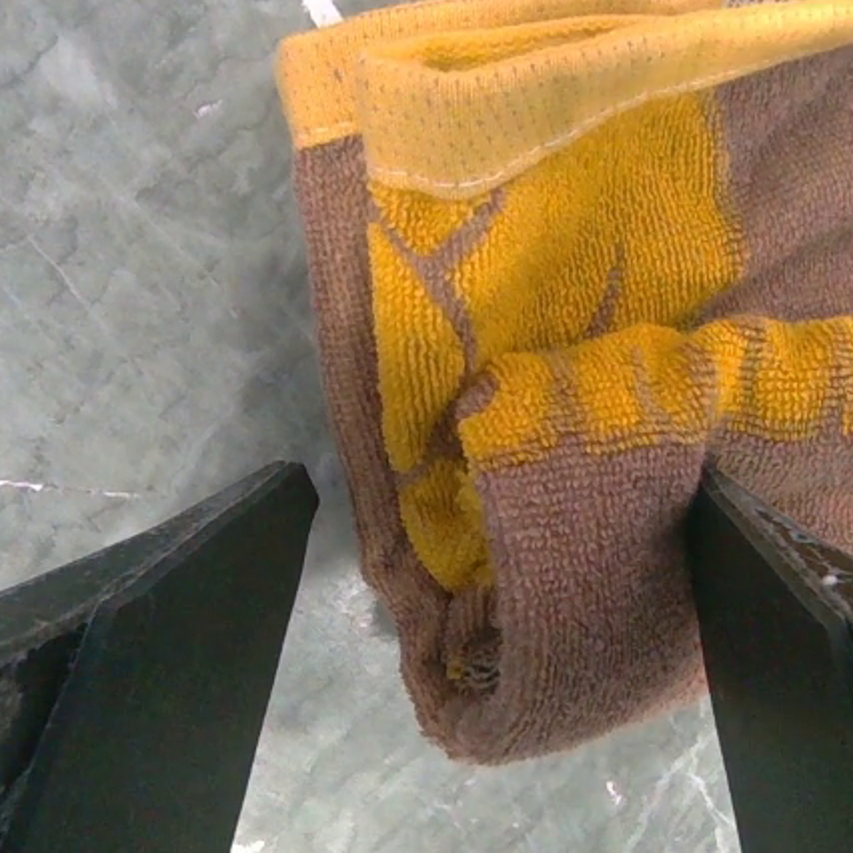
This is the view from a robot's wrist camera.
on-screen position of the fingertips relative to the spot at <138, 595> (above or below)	above
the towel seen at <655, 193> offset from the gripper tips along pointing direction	1.3 in
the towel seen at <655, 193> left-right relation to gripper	right
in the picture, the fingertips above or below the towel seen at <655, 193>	below
